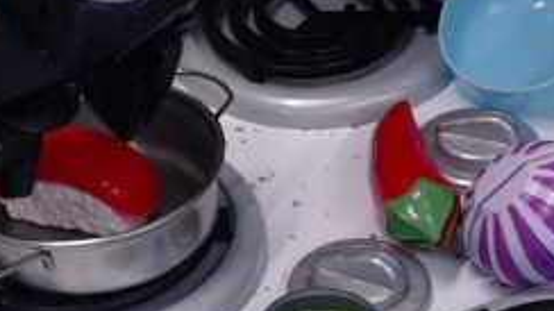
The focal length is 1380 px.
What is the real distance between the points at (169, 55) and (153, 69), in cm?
0.7
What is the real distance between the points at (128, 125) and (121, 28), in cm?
7.5
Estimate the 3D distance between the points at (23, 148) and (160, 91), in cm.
6.3
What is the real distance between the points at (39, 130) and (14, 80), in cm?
2.1
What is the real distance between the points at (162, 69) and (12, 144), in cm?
6.3
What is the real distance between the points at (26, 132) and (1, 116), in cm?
0.9
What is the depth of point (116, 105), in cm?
50.2
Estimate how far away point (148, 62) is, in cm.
47.1
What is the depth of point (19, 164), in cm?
45.3
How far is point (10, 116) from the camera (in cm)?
43.9
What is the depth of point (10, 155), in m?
0.444
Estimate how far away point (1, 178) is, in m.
0.458
